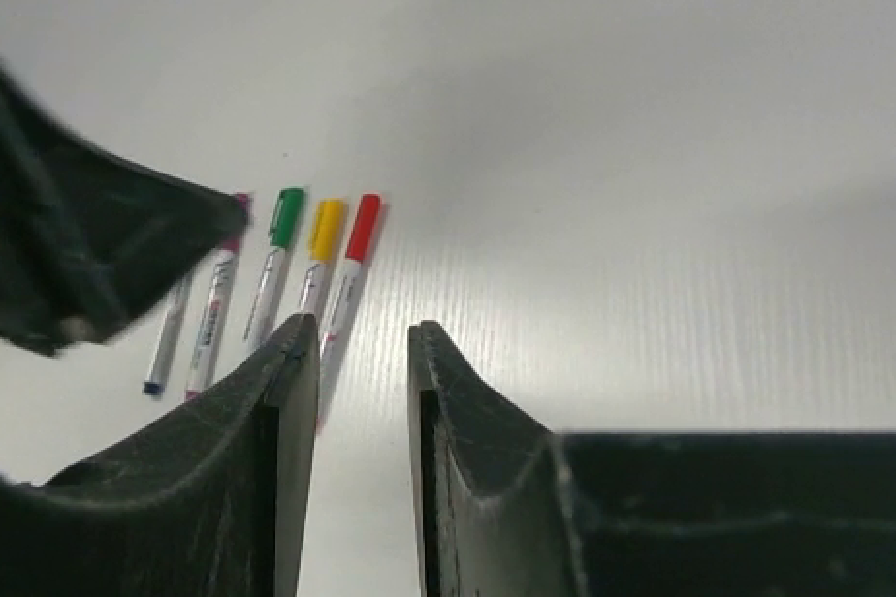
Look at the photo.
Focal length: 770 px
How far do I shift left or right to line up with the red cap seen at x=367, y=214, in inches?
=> 0.5 inches to the left
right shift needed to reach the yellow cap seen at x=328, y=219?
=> nope
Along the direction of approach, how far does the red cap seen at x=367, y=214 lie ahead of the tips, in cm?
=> 22.2 centimetres
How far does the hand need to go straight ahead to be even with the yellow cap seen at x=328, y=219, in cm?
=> 22.6 centimetres
